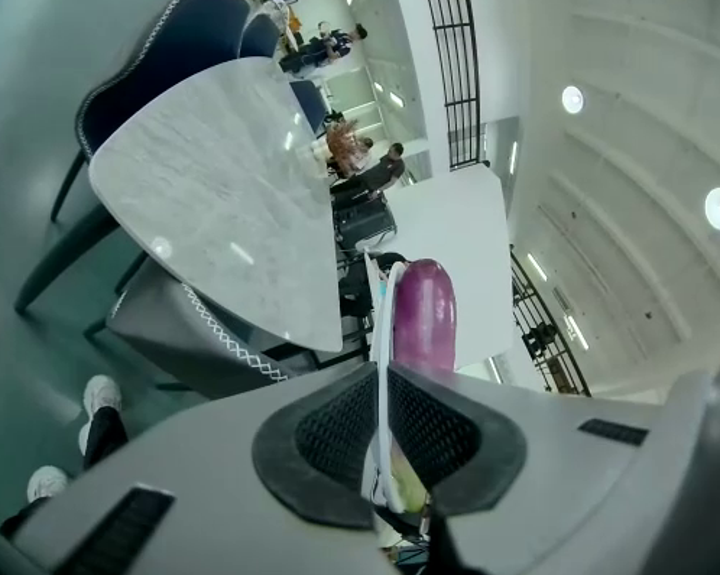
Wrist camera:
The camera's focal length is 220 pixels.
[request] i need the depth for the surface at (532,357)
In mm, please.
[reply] 3841 mm
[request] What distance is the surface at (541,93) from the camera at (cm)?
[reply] 273.2 cm
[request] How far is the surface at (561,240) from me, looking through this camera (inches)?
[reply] 189.7 in
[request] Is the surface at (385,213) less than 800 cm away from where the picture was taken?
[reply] yes
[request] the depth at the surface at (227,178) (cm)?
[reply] 32.3 cm
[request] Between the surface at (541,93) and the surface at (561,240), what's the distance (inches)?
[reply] 162.3 in
